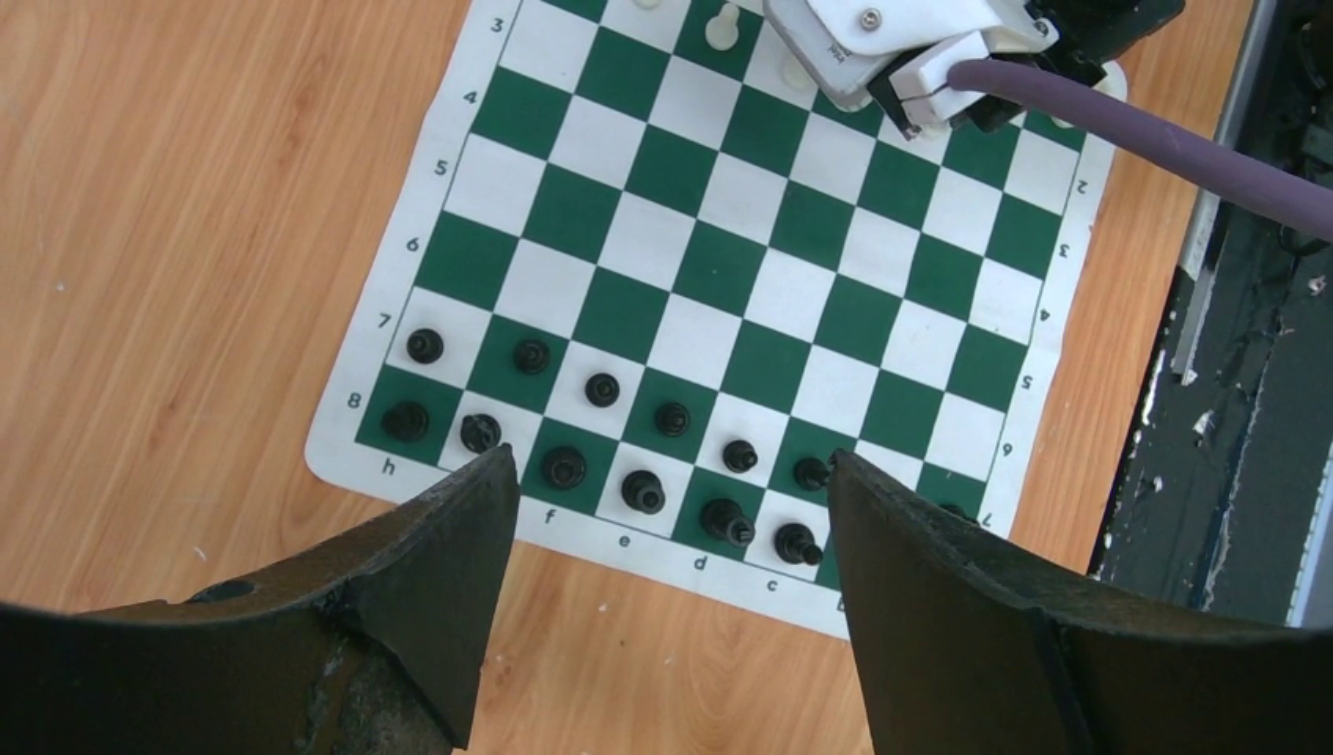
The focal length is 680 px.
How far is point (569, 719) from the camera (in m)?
0.311
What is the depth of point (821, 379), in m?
0.335
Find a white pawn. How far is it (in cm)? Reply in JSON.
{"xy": [719, 32], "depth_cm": 32.8}
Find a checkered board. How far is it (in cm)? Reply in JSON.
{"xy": [807, 274], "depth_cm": 33.5}
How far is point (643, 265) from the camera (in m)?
0.322
